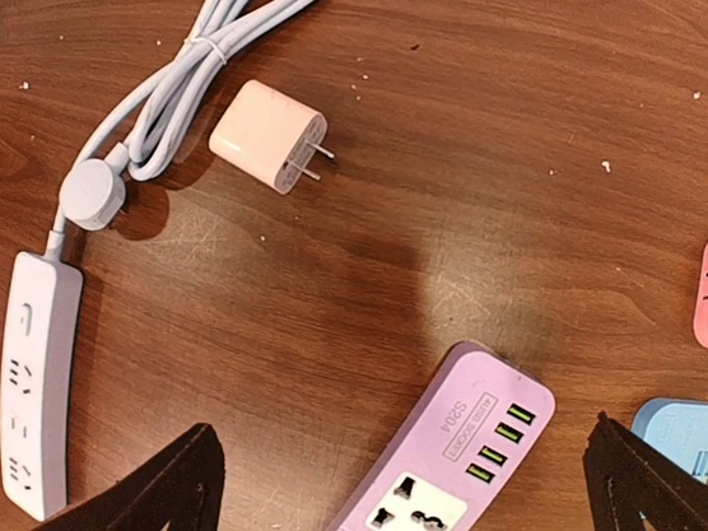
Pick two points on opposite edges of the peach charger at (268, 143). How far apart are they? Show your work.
Actual size ≈ 4.1 cm
Opposite edges: (250, 175), (295, 101)
Apparent size = √((295 − 250)² + (175 − 101)²) = 87 px
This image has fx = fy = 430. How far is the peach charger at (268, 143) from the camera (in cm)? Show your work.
Depth = focal length × actual size ÷ apparent size = 430 × 4.1 ÷ 87 = 20.3 cm
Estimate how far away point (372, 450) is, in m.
0.192
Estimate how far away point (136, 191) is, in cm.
21.9
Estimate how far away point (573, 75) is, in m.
0.218
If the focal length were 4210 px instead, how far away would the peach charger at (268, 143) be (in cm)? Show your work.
Depth = focal length × actual size ÷ apparent size = 4210 × 4.1 ÷ 87 = 198.4 cm
